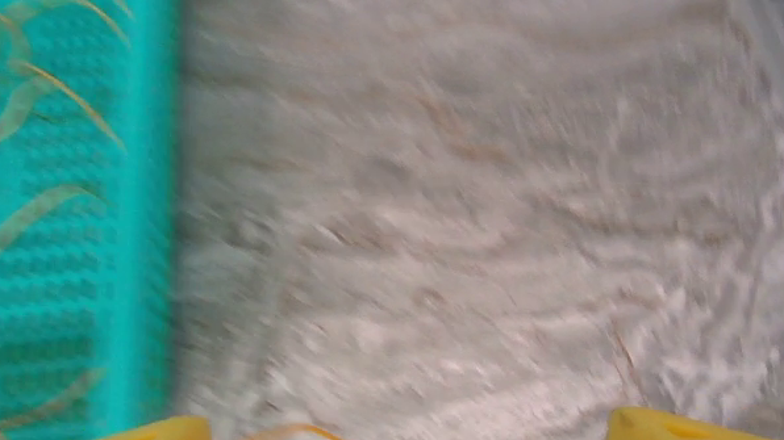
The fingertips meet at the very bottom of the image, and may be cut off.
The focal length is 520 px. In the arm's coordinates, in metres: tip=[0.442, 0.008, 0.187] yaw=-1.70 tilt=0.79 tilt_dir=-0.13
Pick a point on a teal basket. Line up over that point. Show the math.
Teal basket: pixel (75, 290)
Going straight down, the gripper lands at: (409, 433)
Error right in the picture ≈ -0.174 m
Error up in the picture ≈ 0.072 m
Picture right, in the arm's axes = (cos(yaw), sin(yaw)) = (cos(-1.70), sin(-1.70)) = (-0.129, -0.992)
Picture up, in the arm's axes = (-sin(yaw), cos(yaw)) = (0.992, -0.129)
Move = error right × picture right + error up × picture up = -0.174 × (-0.129, -0.992) + 0.072 × (0.992, -0.129) = (0.094, 0.163) m
Target = tip + move = (0.442, 0.008) + (0.094, 0.163) = (0.536, 0.171) m
Distance to move = √(0.094² + 0.163²) = 0.188 m
Already lined up (within 0.02 m)? 0.188 ≥ 0.02, so no
